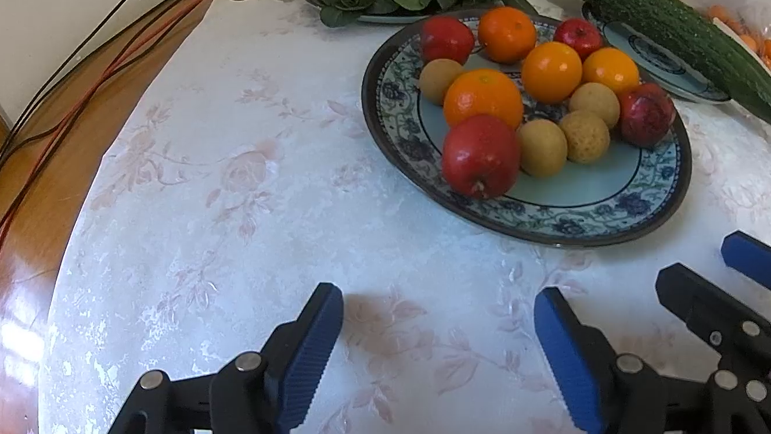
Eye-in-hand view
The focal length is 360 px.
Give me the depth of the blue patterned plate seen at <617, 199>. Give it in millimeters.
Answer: 147 mm
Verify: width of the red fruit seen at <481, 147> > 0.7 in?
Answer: Yes
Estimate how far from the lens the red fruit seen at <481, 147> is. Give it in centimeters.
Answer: 12.5 cm
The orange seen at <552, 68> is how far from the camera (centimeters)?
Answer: 16.2 cm
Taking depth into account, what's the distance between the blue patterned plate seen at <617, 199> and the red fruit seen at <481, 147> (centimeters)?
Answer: 7.3 cm
